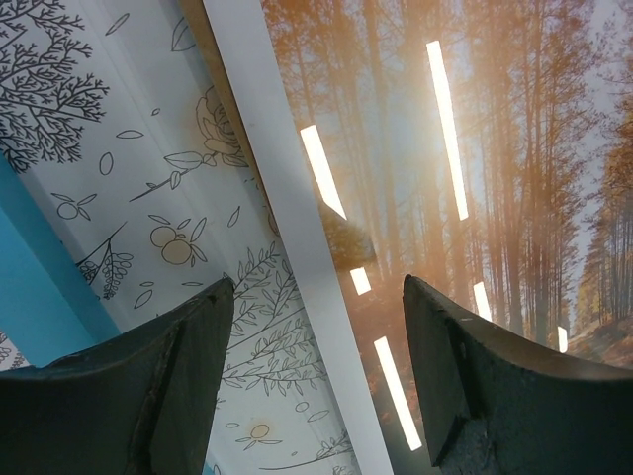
- How far is point (130, 447) from me, looking through this camera?
A. 0.07 m
B. 0.15 m
- A
- Compare the depth of point (87, 301) and point (528, 173); which is closer to the camera?
A. point (87, 301)
B. point (528, 173)
- A
- distance camera point (425, 325)
A. 0.44 m
B. 0.23 m
C. 0.06 m
D. 0.12 m
- D
- Where along the depth axis is point (409, 267), counting from the camera?
A. 0.17 m
B. 0.11 m
- A
- How far is point (226, 420) from me, looking through this camera?
A. 0.39 m
B. 0.17 m
C. 0.26 m
- B
- Could you estimate how far point (401, 314) is from the camera?
A. 0.67 m
B. 0.18 m
C. 0.34 m
- B
- distance point (87, 301) and point (409, 267)
A. 0.08 m
B. 0.12 m
- B
